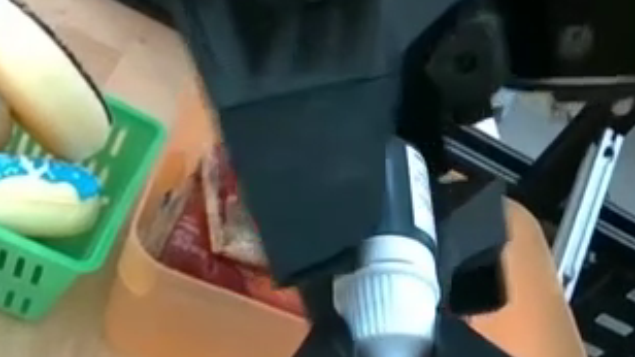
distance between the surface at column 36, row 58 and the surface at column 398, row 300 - 21.0 cm
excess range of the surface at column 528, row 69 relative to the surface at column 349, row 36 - 6.3 cm
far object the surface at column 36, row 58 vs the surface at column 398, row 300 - the surface at column 36, row 58
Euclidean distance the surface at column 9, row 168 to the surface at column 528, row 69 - 18.8 cm
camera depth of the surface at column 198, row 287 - 25.7 cm
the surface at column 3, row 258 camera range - 25.6 cm
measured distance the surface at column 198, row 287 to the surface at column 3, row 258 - 7.6 cm
